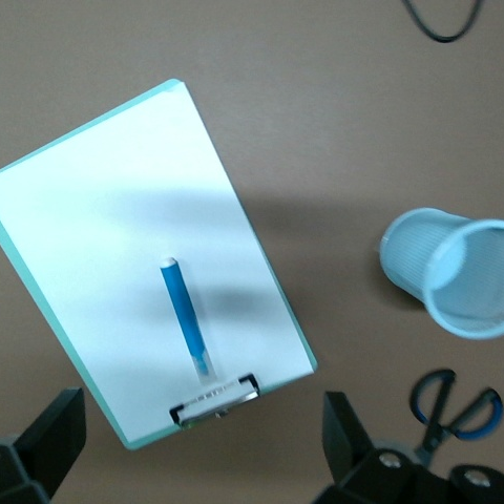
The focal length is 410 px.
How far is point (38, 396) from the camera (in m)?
0.419
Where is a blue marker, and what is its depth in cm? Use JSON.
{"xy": [170, 268], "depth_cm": 37.7}
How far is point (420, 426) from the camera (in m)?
0.426
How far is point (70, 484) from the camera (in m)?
0.441
